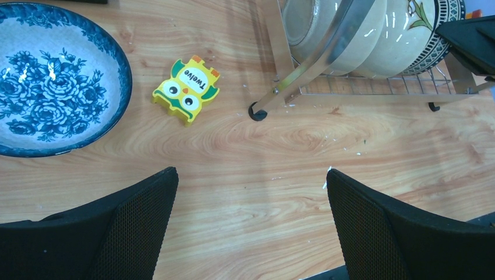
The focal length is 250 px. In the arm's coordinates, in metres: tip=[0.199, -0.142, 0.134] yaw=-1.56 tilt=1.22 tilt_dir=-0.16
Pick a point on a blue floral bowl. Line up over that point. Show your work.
Blue floral bowl: at (66, 77)
Where the gripper would land: (201, 194)
Gap right in the picture ≈ -0.134 m
Gap up in the picture ≈ 0.094 m
Picture right, in the arm's axes = (cos(yaw), sin(yaw)) = (cos(-1.56), sin(-1.56)) = (0.011, -1.000)
Picture up, in the arm's axes = (-sin(yaw), cos(yaw)) = (1.000, 0.011)
Move = gap right × picture right + gap up × picture up = -0.134 × (0.011, -1.000) + 0.094 × (1.000, 0.011) = (0.093, 0.135) m
Goal = tip + move = (0.199, -0.142) + (0.093, 0.135) = (0.292, -0.007) m
Length of the move = √(0.093² + 0.135²) = 0.164 m
Lined up already (within 0.02 m)? 0.164 ≥ 0.02, so no
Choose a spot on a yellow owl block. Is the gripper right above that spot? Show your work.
Yellow owl block: at (186, 91)
Where the gripper would land: (201, 194)
Gap right in the picture ≈ -0.029 m
Gap up in the picture ≈ 0.101 m
Picture right, in the arm's axes = (cos(yaw), sin(yaw)) = (cos(-1.56), sin(-1.56)) = (0.011, -1.000)
Picture up, in the arm's axes = (-sin(yaw), cos(yaw)) = (1.000, 0.011)
Move = gap right × picture right + gap up × picture up = -0.029 × (0.011, -1.000) + 0.101 × (1.000, 0.011) = (0.101, 0.030) m
Goal = tip + move = (0.199, -0.142) + (0.101, 0.030) = (0.300, -0.112) m
Length of the move = √(0.101² + 0.030²) = 0.105 m
Lined up (within 0.02 m)? 0.105 ≥ 0.02, so no
